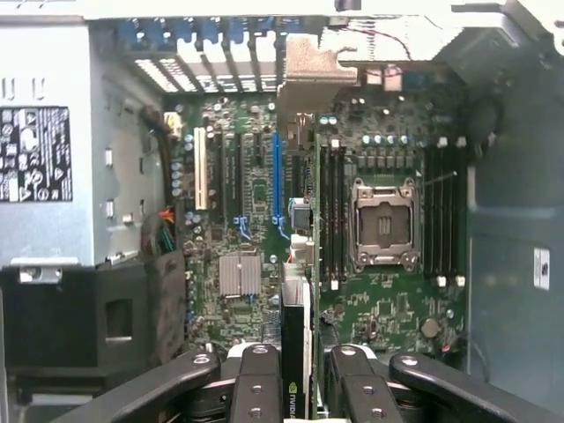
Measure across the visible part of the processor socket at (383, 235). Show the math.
Actual span ≈ 8.4 cm
Opposite edges: (383, 187), (384, 265)
Span in the image = √((384 − 383)² + (265 − 187)²) = 78 px
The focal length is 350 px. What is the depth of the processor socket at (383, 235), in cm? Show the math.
Depth = focal length × actual span ÷ span in the image = 350 × 8.4 ÷ 78 = 37.7 cm
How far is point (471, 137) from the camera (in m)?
0.365
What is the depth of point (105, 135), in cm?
25.3
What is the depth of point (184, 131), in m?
0.375
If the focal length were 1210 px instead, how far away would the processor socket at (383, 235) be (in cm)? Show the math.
Depth = focal length × actual span ÷ span in the image = 1210 × 8.4 ÷ 78 = 130.3 cm
